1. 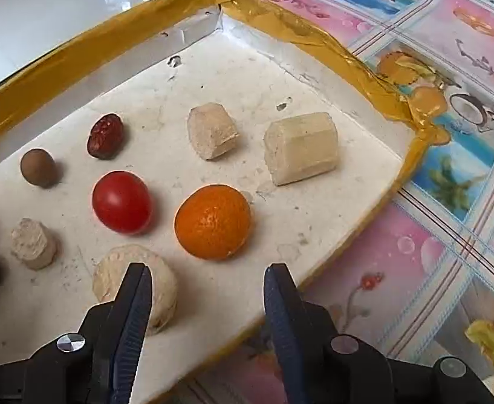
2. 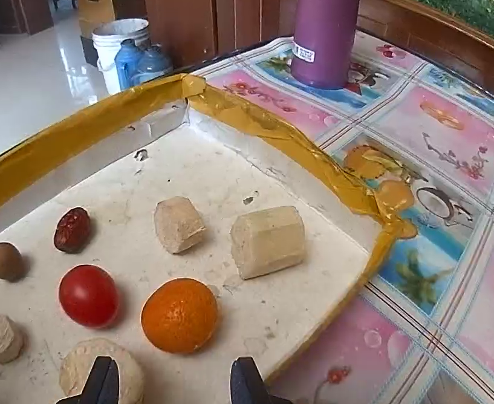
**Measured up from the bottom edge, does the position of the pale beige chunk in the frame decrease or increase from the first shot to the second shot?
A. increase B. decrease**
B

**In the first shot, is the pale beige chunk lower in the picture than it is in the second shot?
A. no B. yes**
A

